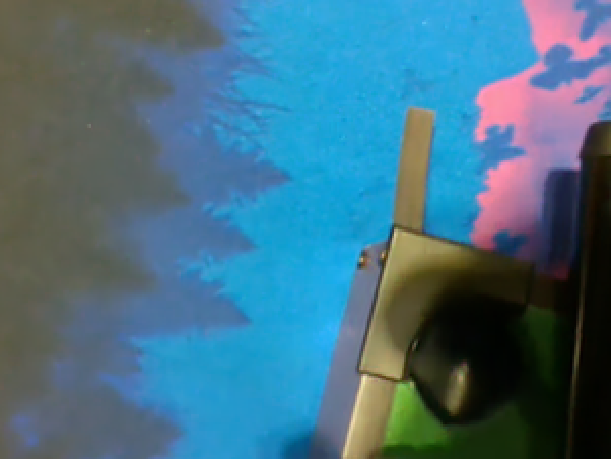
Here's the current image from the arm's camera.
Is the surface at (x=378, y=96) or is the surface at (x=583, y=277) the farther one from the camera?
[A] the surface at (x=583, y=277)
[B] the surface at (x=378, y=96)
B
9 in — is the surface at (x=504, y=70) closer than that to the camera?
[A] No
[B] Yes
A
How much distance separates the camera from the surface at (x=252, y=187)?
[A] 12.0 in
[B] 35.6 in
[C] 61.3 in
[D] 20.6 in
A
